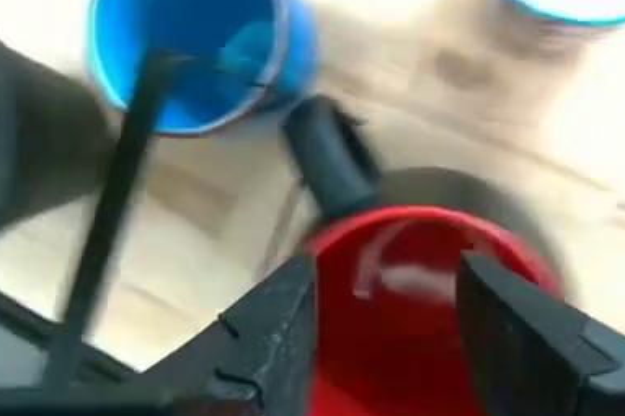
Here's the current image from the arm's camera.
[INFO] left-right and up-down from the tool axis to the handle at (x=332, y=154): 13 mm to the left, 4 mm up.
[INFO] jaw tips to the handle at (x=332, y=154) forward along the approach axis: 73 mm.
